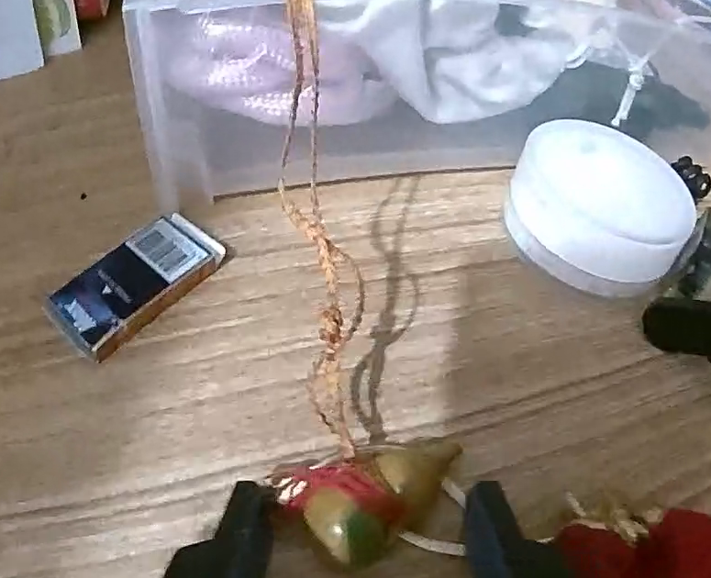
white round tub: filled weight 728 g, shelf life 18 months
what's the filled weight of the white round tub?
The white round tub's filled weight is 728 g.
which one is more distant point column 80, row 554 or the dark blue card box located at column 136, row 298
the dark blue card box located at column 136, row 298
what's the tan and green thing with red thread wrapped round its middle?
a small gourd ornament on a cord
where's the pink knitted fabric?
in the clear plastic bin
Next: the spot located at column 452, row 9 or point column 364, row 216, which is closer to the camera?
the spot located at column 452, row 9
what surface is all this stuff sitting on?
a wood-grain tabletop
What is the depth separation between the spot located at column 694, row 568 and point column 661, row 329, the farther of the two in cm? Round it.
about 7 centimeters
